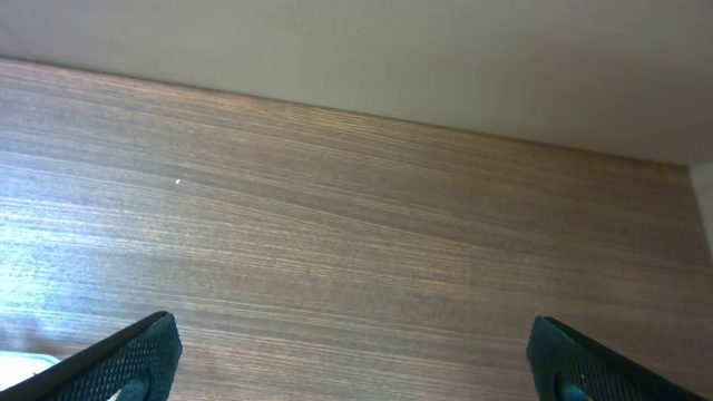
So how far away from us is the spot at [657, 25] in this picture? Roughly 10.3 inches.
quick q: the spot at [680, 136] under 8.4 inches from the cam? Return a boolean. false
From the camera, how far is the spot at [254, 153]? 14.5 inches or so.
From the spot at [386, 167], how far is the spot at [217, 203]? approx 6.9 inches
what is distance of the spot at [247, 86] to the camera Around 14.7 inches.
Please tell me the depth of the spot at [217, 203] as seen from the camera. 13.6 inches or so.
